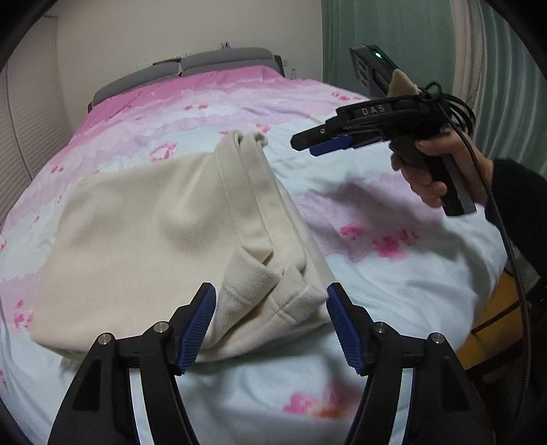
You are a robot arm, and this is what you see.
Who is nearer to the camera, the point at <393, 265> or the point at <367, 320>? the point at <367, 320>
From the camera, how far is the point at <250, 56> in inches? approx. 56.9 inches
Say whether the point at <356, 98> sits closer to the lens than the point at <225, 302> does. no
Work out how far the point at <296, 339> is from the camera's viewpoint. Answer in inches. approx. 5.6 inches
